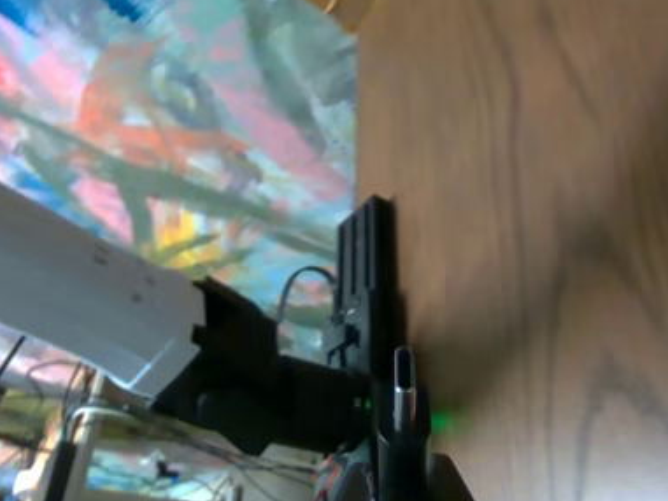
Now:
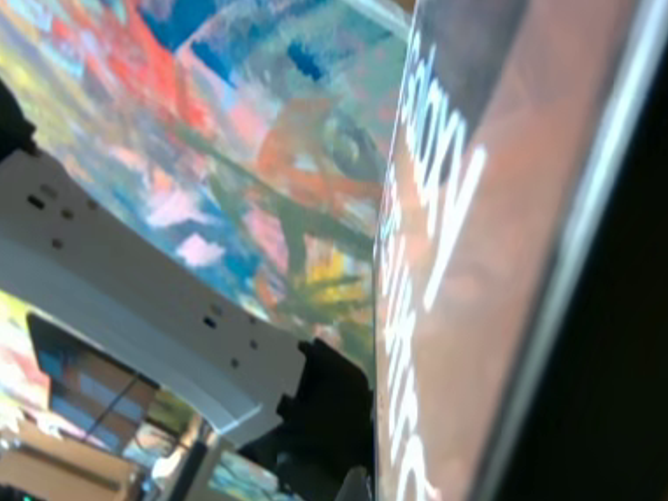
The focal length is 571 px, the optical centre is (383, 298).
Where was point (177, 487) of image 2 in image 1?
[50, 494]
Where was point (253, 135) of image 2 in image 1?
[68, 91]
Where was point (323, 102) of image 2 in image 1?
[146, 46]
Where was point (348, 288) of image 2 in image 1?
[203, 248]
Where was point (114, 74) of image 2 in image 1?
out of view
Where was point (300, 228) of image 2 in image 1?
[141, 191]
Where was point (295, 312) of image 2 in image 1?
hidden
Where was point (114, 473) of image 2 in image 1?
out of view
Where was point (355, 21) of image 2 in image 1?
out of view
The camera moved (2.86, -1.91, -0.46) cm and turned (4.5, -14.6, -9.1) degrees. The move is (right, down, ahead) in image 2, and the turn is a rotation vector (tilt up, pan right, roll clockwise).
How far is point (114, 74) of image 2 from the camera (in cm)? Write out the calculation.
Same point in image 1: out of view, so can't triangulate
Depth by eye: about 99.2 cm
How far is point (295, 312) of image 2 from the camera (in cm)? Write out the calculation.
Same point in image 1: hidden, so can't triangulate
Depth by eye: about 145.4 cm
